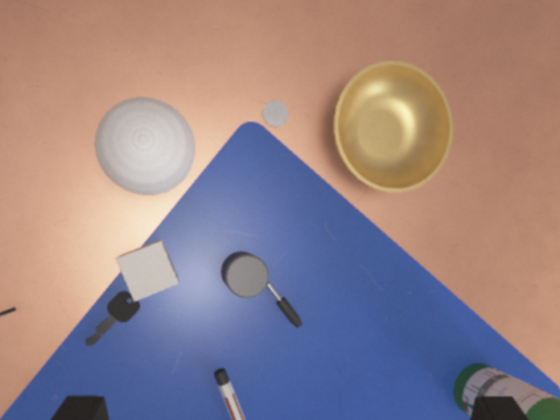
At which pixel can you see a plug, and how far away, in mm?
(285, 307), 366 mm

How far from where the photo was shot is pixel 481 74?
423 mm

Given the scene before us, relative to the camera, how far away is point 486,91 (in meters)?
0.42

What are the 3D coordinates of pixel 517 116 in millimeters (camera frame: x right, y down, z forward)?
(221, -85, 431)

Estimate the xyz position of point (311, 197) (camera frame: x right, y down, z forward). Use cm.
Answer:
(2.6, -0.9, 38.2)

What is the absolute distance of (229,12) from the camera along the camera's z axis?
373 millimetres

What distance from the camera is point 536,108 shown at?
0.44m

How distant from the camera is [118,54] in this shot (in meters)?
0.35

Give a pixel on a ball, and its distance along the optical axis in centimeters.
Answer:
[144,145], 29.2 centimeters

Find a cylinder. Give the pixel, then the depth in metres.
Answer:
[245,274], 0.333 metres

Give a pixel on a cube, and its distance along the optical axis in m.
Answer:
(147, 270), 0.320 m

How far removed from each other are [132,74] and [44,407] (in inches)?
10.15

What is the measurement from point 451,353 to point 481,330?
0.04 m

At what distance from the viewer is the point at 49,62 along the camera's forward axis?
343mm

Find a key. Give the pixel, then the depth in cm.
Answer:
(116, 313), 34.2 cm

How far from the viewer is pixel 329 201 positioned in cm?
38.5

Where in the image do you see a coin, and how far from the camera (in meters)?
(275, 112), 0.377 meters

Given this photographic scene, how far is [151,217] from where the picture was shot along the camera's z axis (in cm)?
35.6
